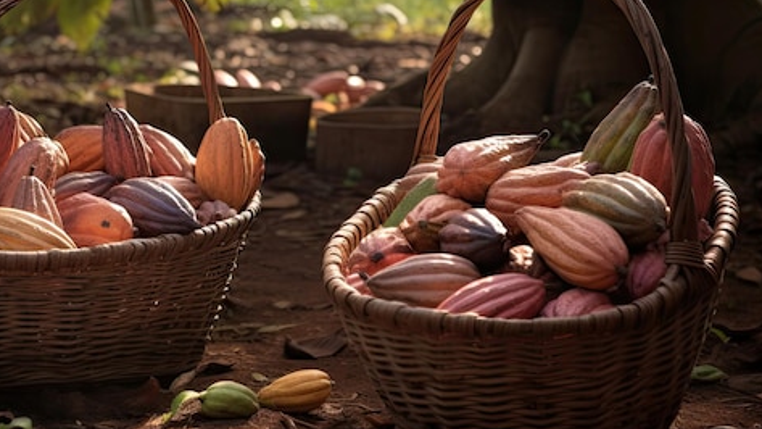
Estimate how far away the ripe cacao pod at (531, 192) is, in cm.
220.5
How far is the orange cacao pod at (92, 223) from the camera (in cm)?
239.5
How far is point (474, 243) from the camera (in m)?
2.13
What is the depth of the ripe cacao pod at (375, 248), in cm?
220.3
